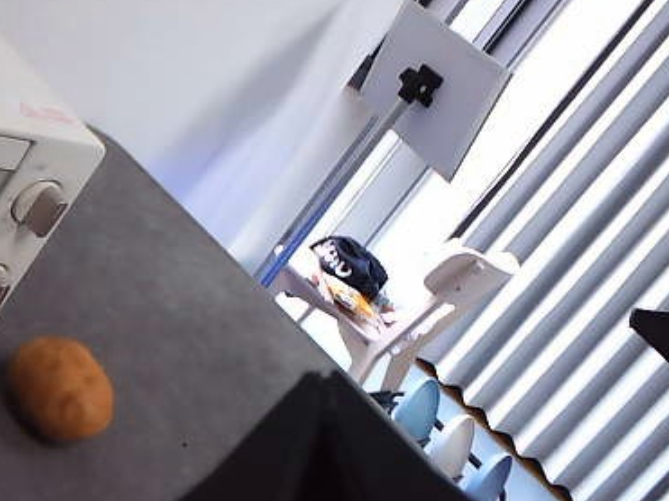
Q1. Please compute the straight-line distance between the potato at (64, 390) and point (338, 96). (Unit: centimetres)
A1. 124.4 centimetres

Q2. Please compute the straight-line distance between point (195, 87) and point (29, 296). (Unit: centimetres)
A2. 65.4 centimetres

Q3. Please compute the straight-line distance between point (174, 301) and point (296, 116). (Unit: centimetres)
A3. 81.3 centimetres

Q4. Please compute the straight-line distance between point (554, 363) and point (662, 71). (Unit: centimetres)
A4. 122.8 centimetres

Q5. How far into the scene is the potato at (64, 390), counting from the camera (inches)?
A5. 22.7 inches

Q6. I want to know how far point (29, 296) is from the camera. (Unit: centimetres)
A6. 74.4 centimetres

